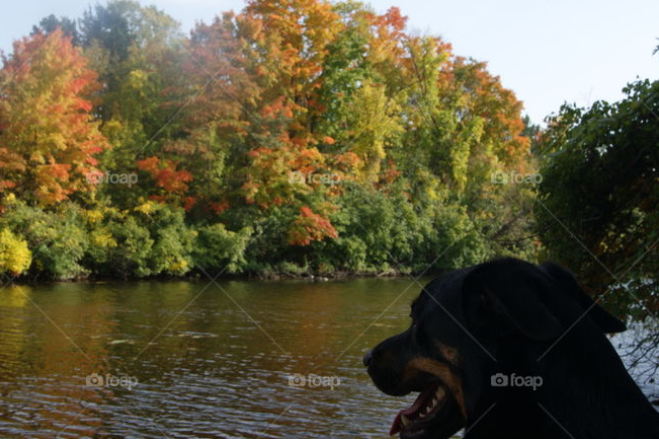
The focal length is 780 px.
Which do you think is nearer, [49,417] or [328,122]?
[49,417]

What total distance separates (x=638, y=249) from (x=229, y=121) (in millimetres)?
24118

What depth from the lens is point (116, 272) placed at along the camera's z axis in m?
30.9

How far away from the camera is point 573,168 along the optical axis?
30.7 feet

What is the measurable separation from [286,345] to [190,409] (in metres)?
5.25

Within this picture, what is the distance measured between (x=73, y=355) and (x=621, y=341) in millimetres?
9639

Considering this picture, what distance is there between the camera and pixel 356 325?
60.3 ft

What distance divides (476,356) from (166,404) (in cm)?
836

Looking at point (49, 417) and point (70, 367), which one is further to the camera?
point (70, 367)

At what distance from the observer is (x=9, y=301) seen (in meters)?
21.8

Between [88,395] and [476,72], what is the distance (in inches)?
1429

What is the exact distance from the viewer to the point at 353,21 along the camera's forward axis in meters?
39.5

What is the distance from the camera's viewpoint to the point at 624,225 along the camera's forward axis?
9.76 meters

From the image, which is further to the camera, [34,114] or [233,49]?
[233,49]

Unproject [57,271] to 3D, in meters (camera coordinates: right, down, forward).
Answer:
(-9.92, 1.88, 28.08)

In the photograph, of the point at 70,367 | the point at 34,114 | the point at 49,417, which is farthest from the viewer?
the point at 34,114

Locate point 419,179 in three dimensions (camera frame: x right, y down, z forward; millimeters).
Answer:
(4748, -2095, 41433)

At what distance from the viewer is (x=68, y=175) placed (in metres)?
28.9

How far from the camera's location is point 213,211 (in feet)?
111

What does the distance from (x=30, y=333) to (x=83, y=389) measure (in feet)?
18.0

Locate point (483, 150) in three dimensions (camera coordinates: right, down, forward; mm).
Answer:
(8434, -3791, 43182)

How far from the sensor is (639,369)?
45.7 feet

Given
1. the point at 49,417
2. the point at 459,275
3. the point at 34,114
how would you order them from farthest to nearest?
the point at 34,114 > the point at 49,417 > the point at 459,275
